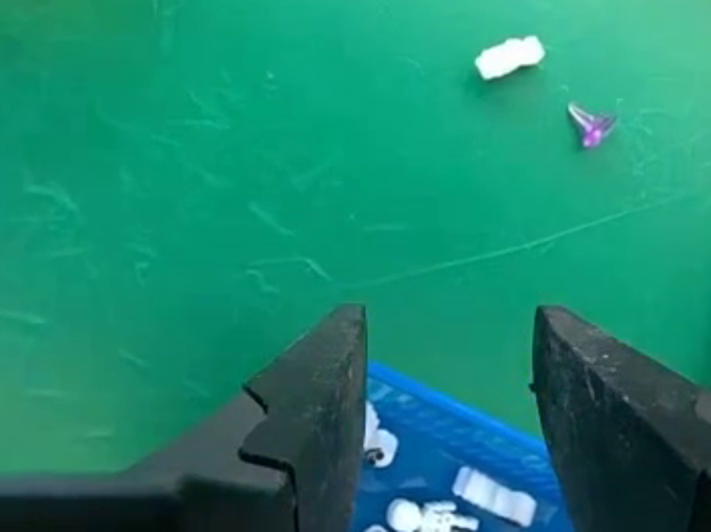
Which one, up or down in the camera frame, makes the tool point straight at the blue basket at pixel (472, 462)? down
From the tips of the fingers, how far forward along the approach axis is the blue basket at pixel (472, 462) (inches)? Round it. 5 in
